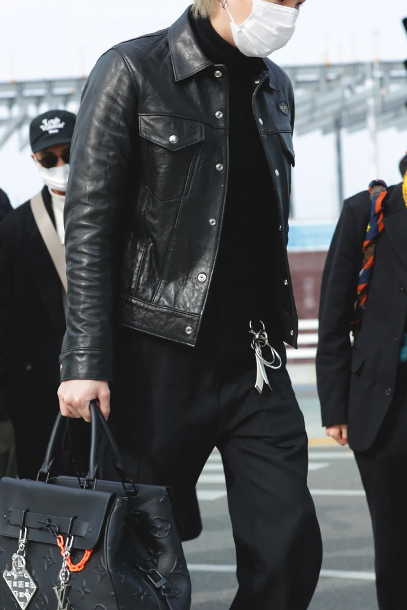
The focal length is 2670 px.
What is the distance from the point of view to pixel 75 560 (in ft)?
19.2

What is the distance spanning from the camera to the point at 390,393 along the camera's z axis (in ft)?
31.5

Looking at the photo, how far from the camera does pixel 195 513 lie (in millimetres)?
11763

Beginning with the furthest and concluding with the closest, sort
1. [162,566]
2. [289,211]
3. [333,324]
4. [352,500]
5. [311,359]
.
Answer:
[311,359], [352,500], [333,324], [289,211], [162,566]

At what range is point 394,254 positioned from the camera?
983 cm

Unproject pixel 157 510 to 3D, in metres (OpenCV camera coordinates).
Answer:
(-0.10, 0.46, 5.98)

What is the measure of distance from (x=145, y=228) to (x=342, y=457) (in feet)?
64.5

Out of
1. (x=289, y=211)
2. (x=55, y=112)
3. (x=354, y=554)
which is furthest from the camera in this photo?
(x=354, y=554)

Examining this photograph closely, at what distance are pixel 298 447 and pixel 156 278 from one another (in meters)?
0.56

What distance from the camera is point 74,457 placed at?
663 centimetres

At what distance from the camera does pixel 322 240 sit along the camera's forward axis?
50383 millimetres

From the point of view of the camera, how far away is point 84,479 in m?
6.12

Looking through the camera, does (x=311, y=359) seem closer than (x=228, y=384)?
No

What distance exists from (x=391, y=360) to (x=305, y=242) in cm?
4048

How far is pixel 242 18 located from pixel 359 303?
3.67 meters

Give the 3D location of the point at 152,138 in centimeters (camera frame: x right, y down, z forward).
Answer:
(-12, -40, 640)

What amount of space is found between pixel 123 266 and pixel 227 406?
43 cm

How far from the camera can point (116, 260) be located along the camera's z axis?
21.2 ft

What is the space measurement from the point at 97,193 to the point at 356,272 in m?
3.73

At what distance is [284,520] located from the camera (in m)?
6.41

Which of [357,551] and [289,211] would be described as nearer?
[289,211]

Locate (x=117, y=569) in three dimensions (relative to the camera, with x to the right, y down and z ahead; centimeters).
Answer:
(-19, 57, 572)

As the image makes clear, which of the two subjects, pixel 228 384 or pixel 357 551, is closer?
pixel 228 384
